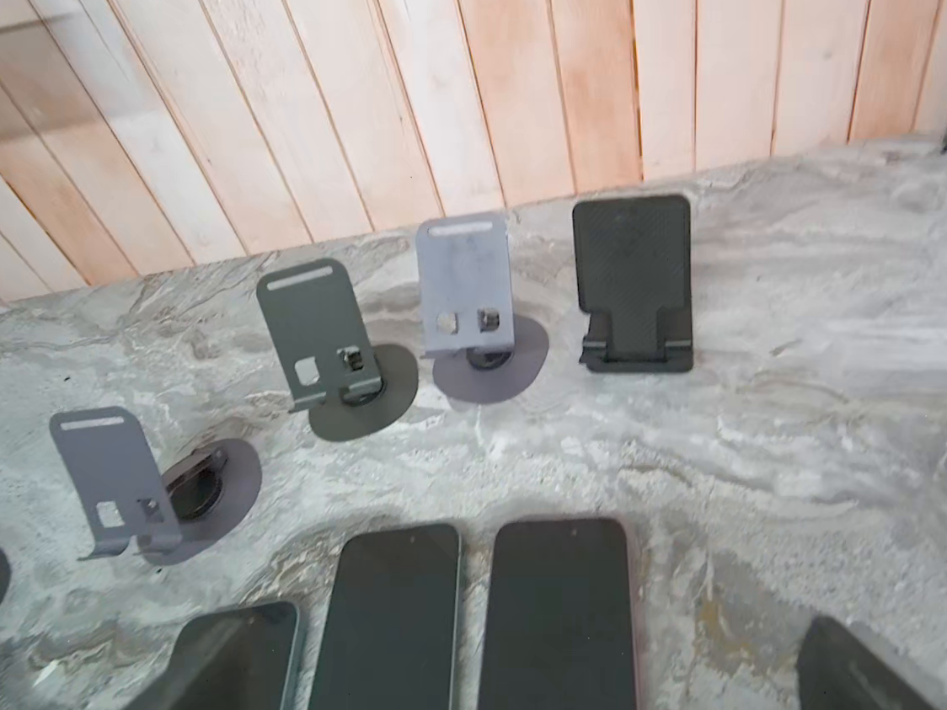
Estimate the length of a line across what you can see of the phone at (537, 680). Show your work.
Physical span ≈ 7.2 cm
Endpoints: (480, 680), (635, 680)
Apparent span = 635 - 480 = 155 px
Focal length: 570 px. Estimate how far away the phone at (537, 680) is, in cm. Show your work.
Depth = focal length × physical span / apparent span = 570 × 7.2 / 155 = 26.5 cm
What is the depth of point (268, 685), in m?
0.284
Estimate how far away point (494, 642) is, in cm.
27.4
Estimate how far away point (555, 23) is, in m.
0.459
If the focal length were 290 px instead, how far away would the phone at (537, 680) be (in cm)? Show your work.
Depth = focal length × physical span / apparent span = 290 × 7.2 / 155 = 13.5 cm
